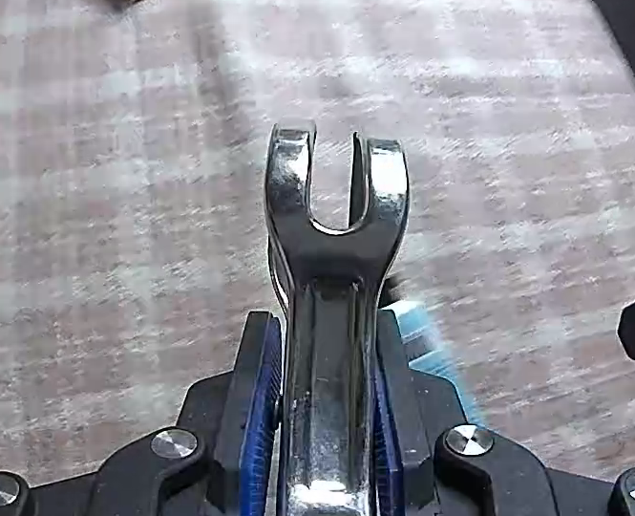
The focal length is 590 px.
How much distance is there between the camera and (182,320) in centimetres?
18.3

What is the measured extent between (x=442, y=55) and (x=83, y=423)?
20.1 centimetres

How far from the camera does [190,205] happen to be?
0.644 ft

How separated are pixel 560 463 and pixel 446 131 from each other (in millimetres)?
135

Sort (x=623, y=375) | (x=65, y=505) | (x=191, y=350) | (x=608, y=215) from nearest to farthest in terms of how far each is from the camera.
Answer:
(x=65, y=505), (x=191, y=350), (x=623, y=375), (x=608, y=215)

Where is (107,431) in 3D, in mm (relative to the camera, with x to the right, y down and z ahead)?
(-64, 55, 167)

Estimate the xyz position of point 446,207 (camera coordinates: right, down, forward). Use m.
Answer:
(0.048, -0.018, 0.213)

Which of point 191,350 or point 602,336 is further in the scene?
point 602,336

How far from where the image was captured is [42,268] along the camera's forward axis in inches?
7.07

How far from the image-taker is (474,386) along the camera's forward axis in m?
0.192

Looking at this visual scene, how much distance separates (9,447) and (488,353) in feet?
0.528

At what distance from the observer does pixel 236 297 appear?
7.38 inches

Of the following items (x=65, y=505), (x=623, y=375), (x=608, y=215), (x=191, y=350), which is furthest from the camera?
(x=608, y=215)

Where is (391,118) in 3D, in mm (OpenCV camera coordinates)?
(29, -54, 222)

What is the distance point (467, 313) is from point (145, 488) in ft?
0.484

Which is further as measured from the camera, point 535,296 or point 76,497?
point 535,296

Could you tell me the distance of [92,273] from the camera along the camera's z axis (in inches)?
7.18

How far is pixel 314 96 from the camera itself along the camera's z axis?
0.220m

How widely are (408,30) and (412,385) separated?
0.189 meters

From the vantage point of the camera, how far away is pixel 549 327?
0.203m

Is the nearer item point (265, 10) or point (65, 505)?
point (65, 505)

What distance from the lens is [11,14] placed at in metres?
0.209

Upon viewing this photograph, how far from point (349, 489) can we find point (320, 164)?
0.457ft
